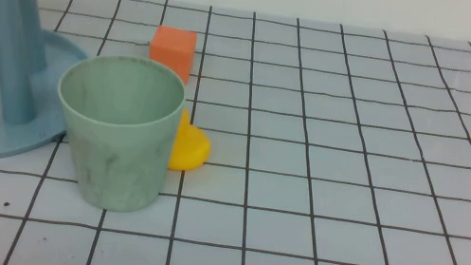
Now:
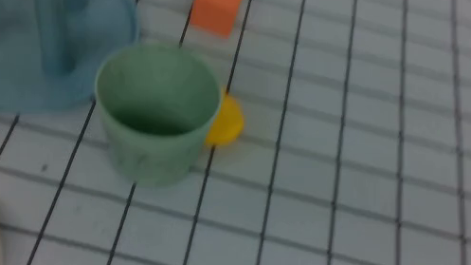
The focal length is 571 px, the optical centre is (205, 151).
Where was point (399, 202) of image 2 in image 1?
[376, 208]
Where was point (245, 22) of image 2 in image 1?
[201, 72]
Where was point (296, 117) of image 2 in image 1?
[261, 141]
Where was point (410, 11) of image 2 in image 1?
[352, 56]
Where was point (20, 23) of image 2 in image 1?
out of view
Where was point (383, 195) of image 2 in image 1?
[359, 202]
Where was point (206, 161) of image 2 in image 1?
[176, 186]
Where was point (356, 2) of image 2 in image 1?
[301, 52]
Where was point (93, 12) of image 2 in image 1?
[52, 72]
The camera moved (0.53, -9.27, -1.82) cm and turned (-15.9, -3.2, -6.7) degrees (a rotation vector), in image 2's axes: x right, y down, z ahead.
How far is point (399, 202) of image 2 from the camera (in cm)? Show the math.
In image 1: (376, 208)
Lens distortion: small
Without the rotation = (376, 208) rotated by (15.9, 3.2, 6.7) degrees = (414, 70)
Shift in y = 70 - 202 = -132 px
Pixels from centre = 70 - 151 = -81 px
Depth = (focal length * move down - pixels from centre * move ahead) / shift = (571 * (-9.27) - (-81) * (-1.82)) / (-132) = (-5293.17 - 147.42) / (-132) = -5440.59 / (-132) = 41.2 cm
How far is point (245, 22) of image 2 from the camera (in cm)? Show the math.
In image 1: (201, 72)
Lens distortion: small
Without the rotation = (201, 72) rotated by (15.9, 3.2, 6.7) degrees = (254, -98)
Shift in y = -98 - 22 = -120 px
Pixels from centre = -98 - 151 = -249 px
Depth = (focal length * move down - pixels from centre * move ahead) / shift = (571 * (-9.27) - (-249) * (-1.82)) / (-120) = (-5293.17 - 453.18) / (-120) = -5746.35 / (-120) = 47.9 cm
